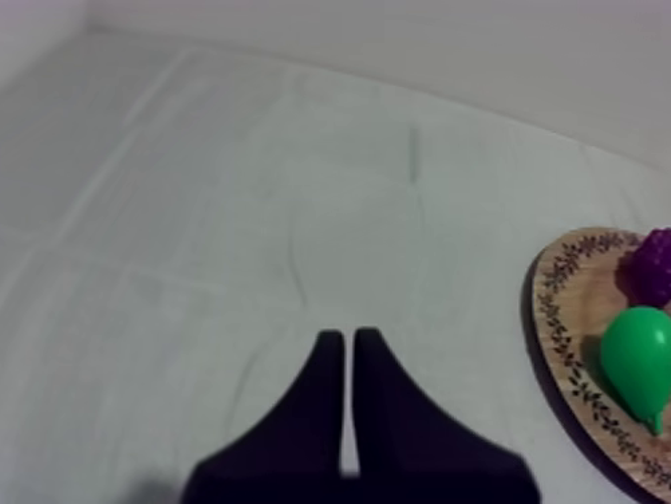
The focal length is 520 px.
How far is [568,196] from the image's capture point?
0.533 m

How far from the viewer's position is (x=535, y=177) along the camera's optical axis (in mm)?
544

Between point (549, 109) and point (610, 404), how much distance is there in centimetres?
42.5

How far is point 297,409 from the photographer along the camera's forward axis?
0.293 ft

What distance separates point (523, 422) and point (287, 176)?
0.923ft

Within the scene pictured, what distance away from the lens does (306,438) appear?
0.078 meters

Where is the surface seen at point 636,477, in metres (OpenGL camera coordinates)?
(0.205, -0.154, -0.285)

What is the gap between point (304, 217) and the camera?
0.419 m

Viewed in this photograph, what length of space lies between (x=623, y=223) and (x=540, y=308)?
23.4cm

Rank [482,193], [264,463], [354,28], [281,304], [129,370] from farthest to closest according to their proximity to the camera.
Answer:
[354,28] > [482,193] > [281,304] > [129,370] > [264,463]

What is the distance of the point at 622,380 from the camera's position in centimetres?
32.2

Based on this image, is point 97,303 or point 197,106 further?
point 197,106

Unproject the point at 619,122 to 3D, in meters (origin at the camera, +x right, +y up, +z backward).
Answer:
(0.386, 0.177, -0.614)

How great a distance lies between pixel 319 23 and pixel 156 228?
351mm

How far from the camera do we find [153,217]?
0.388 metres

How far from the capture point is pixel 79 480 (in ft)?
0.807

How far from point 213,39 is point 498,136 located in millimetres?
376

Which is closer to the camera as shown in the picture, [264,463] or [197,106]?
[264,463]

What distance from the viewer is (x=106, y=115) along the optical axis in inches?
18.42

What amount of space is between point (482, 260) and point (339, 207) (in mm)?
129

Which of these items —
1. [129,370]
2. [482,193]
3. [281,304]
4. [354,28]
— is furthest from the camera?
[354,28]

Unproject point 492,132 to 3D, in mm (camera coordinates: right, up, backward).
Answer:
(190, 146, -598)

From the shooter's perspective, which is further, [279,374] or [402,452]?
[279,374]
